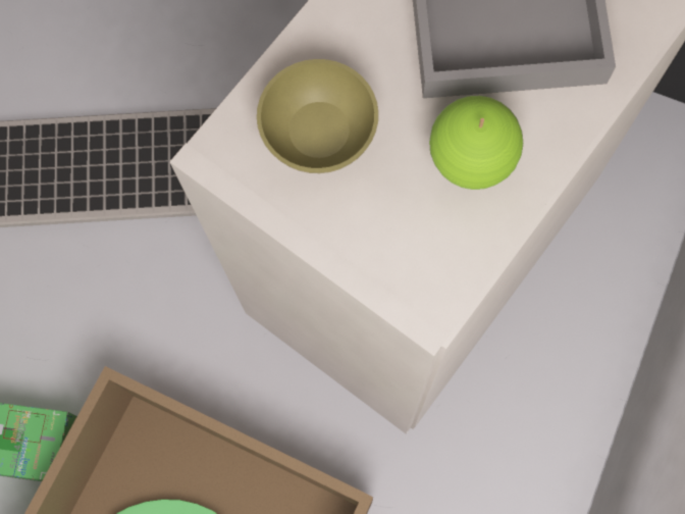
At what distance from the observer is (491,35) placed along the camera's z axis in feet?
2.47

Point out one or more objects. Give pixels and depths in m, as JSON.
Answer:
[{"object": "bowl", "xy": [317, 115], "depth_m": 0.738}, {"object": "keyboard", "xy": [62, 169], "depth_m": 1.235}]

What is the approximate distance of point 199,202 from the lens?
0.79 metres

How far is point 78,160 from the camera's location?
1.24 metres

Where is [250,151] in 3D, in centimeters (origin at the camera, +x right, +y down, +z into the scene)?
(-6.4, -7.4, 73.6)

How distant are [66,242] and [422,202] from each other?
0.63 m

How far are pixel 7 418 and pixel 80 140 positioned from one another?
1.113 ft

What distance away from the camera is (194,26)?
4.267 feet

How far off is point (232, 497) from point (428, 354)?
20.27 inches

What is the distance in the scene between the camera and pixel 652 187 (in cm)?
123.3

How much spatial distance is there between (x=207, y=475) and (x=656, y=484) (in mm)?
472

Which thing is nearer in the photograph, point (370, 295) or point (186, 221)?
point (370, 295)

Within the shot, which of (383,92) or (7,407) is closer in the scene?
(383,92)

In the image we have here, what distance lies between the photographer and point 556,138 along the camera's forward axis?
2.409 ft

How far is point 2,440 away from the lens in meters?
1.10

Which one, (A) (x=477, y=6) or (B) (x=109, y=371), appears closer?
(A) (x=477, y=6)

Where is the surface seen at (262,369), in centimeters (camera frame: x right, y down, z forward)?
(-9.0, 12.7, 118.4)

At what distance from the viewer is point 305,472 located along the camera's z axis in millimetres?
1034
